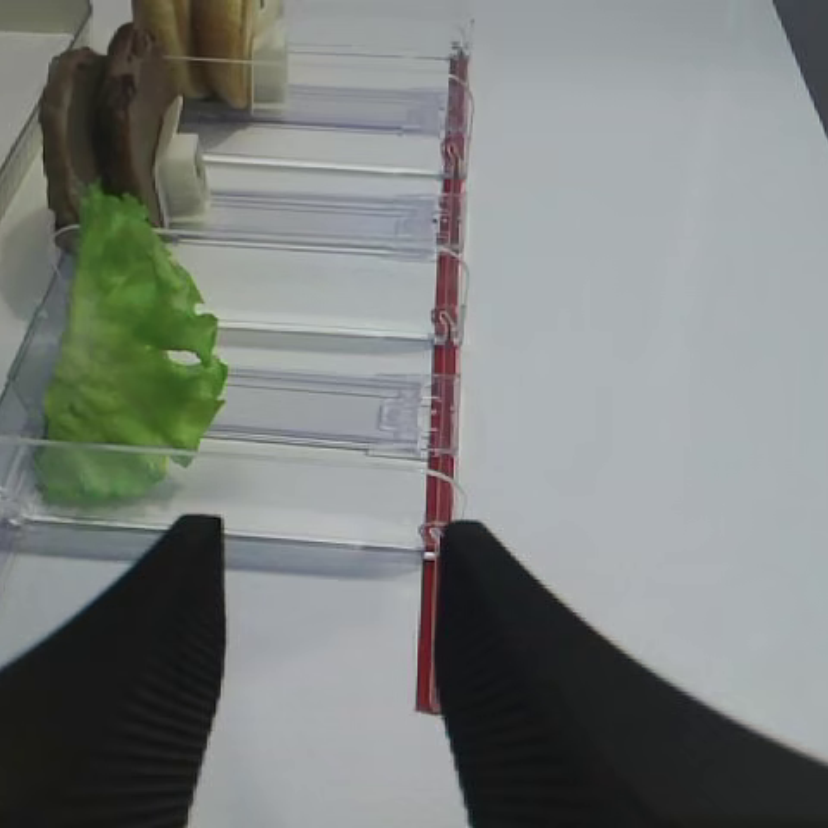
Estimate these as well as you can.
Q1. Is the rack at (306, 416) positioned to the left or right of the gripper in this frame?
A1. left

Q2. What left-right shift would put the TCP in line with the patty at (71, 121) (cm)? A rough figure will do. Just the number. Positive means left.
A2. 11

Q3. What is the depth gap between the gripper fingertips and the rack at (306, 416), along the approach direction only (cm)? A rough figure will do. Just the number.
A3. 22

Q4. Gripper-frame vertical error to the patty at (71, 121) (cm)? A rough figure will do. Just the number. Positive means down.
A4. -4

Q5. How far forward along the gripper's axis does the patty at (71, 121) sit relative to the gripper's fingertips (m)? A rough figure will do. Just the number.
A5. 0.25

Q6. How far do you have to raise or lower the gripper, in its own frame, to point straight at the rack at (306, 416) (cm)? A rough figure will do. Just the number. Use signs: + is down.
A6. 7

